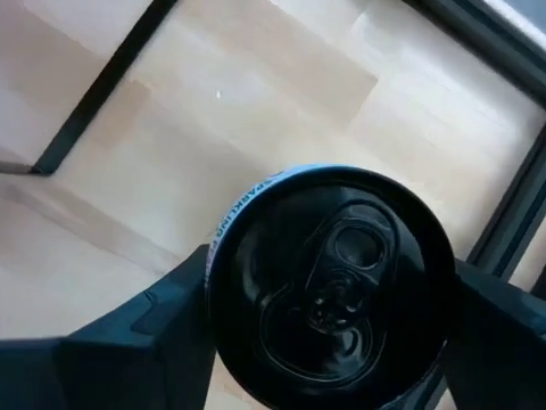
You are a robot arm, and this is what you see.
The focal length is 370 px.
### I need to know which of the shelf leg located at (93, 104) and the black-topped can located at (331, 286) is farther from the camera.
shelf leg

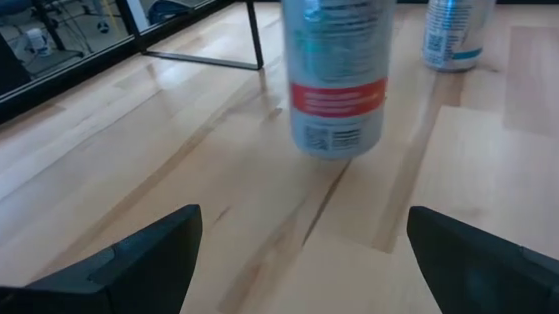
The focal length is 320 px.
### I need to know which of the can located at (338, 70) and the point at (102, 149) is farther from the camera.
point at (102, 149)

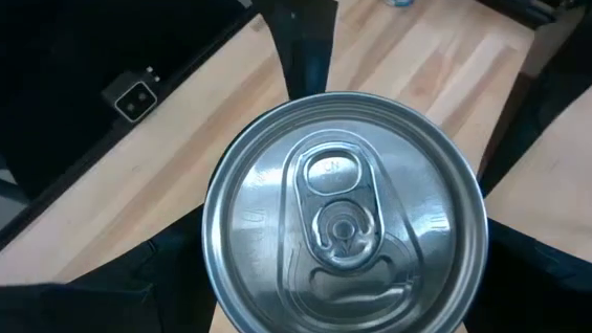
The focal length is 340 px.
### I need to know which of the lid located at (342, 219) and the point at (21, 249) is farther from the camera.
point at (21, 249)

